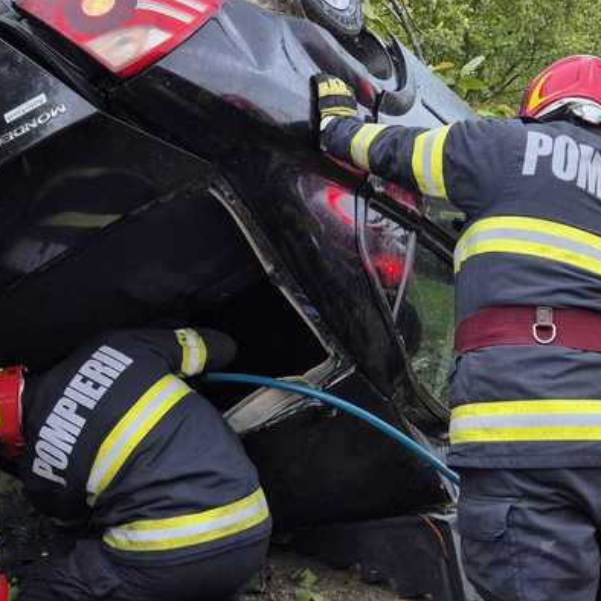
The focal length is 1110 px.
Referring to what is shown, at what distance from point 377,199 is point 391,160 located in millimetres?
354

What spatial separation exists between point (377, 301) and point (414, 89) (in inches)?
34.6

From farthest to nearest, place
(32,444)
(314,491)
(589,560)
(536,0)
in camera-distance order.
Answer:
1. (536,0)
2. (314,491)
3. (32,444)
4. (589,560)

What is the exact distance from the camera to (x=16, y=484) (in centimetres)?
395

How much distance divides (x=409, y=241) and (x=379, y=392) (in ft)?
1.39

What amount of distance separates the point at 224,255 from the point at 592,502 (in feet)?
3.79

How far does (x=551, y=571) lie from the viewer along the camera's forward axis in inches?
89.4

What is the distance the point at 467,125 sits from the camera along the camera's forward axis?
2.53m

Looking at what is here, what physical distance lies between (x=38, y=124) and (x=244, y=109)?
49cm

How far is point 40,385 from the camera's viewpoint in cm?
288

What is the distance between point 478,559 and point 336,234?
0.90 metres

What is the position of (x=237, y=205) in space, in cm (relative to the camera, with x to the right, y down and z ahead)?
(-16, -23, 272)

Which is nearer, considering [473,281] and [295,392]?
[473,281]

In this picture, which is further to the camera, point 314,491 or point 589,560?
point 314,491

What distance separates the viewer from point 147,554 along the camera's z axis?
2836 millimetres

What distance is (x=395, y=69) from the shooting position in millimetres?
3522

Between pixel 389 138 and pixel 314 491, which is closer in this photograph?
pixel 389 138

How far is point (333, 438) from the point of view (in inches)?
130

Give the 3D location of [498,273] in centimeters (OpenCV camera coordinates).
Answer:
(42, -6, 243)

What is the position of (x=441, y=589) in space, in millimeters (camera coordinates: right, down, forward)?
(420, 867, 3399)

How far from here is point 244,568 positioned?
295 cm

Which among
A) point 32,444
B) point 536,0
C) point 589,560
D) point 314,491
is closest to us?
point 589,560

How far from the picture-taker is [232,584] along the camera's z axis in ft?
9.73
